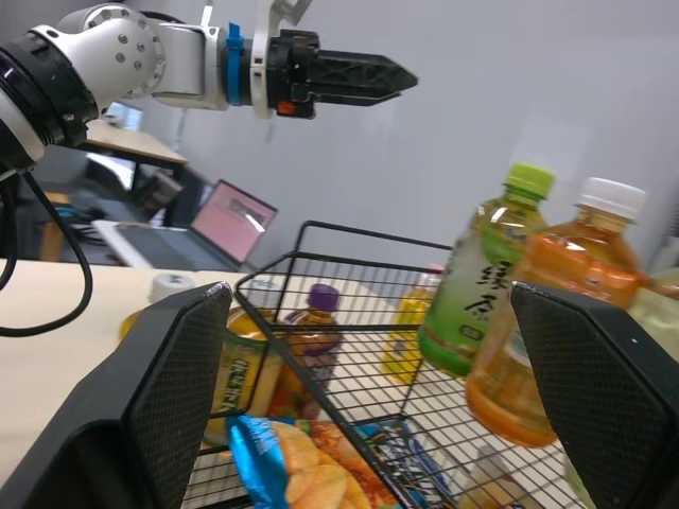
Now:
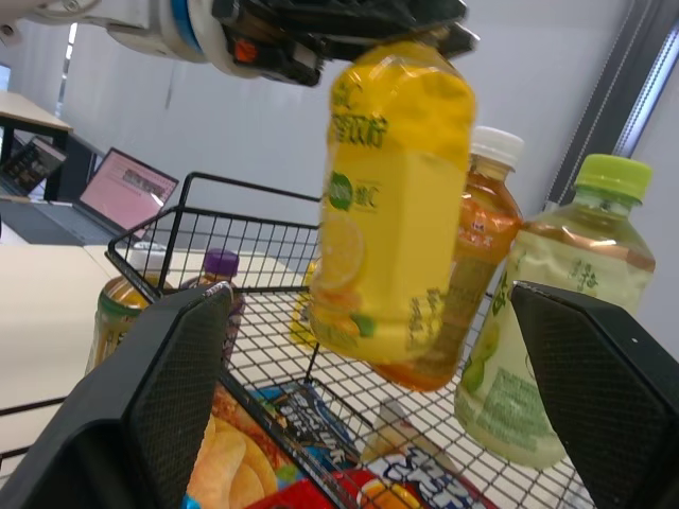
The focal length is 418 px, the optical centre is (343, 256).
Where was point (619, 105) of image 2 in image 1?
out of view
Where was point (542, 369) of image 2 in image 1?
on the gripper
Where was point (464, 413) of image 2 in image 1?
[573, 473]
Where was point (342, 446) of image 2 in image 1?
[439, 492]
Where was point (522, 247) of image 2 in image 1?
[645, 307]
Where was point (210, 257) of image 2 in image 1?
[314, 292]
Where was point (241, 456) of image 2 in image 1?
[342, 491]
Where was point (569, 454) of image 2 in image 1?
on the gripper
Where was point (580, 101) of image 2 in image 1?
out of view
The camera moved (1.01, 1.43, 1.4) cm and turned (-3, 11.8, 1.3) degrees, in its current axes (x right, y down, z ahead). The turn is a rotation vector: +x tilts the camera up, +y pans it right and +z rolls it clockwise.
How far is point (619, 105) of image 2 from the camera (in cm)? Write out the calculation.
In image 1: out of view, so can't triangulate
Depth: about 64.2 cm
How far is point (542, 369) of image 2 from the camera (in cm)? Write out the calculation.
In image 1: it moves with the camera, so can't triangulate
Depth: about 9.1 cm
